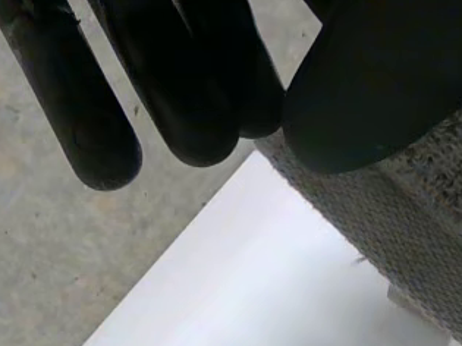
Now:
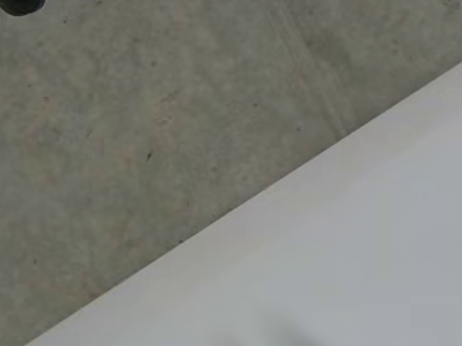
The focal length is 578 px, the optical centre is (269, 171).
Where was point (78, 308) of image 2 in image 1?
[104, 317]
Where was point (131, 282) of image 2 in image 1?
[158, 267]
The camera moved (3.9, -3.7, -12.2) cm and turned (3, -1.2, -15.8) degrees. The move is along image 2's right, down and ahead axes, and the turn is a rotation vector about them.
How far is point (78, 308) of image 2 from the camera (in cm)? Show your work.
Same point in image 1: (104, 317)
Lens distortion: small
Without the rotation = (104, 317) rotated by (-3, 1.2, 15.8) degrees = (77, 299)
Parallax in y = 299 − 308 = -9 px, too small to triangulate
Estimated depth ≈ 59.6 cm
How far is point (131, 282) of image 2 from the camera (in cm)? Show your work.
Same point in image 1: (158, 267)
Lens distortion: small
Without the rotation = (158, 267) rotated by (-3, 1.2, 15.8) degrees = (143, 265)
Parallax in y = 265 − 282 = -17 px
Pixels from centre = 265 − 171 = 94 px
Depth = (focal length × move down − pixels from centre × move ahead) / parallax = (578 × (-3.7) − 94 × (-12.2)) / (-17) = (-2138.6 − (-1146.8)) / (-17) = -991.8 / (-17) = 58.3 cm
